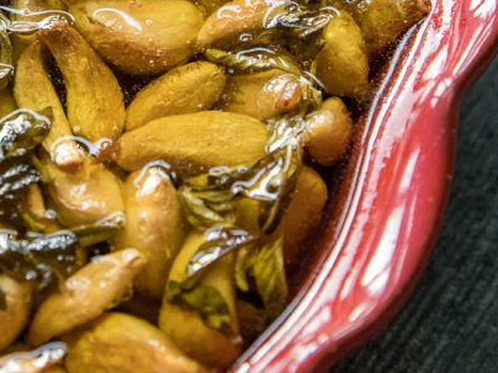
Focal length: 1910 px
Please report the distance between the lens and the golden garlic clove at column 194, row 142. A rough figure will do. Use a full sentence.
Along the camera's viewing axis, the golden garlic clove at column 194, row 142 is 35 centimeters out.
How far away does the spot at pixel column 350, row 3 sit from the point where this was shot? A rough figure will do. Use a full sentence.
From where the picture was taken, the spot at pixel column 350, row 3 is about 37 centimeters away.
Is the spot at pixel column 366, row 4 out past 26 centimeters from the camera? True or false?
True
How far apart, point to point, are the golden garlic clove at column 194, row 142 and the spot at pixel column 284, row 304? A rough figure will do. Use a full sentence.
Measured in 3D, the distance from the golden garlic clove at column 194, row 142 to the spot at pixel column 284, row 304 is 3 centimeters.
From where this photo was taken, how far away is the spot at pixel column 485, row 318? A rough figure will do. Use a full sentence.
The spot at pixel column 485, row 318 lies at roughly 39 centimeters from the camera.
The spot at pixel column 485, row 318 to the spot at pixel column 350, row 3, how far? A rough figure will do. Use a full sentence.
As the crow flies, the spot at pixel column 485, row 318 to the spot at pixel column 350, row 3 is 7 centimeters.
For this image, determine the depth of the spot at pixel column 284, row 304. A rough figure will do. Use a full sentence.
In camera coordinates, the spot at pixel column 284, row 304 has a depth of 35 centimeters.
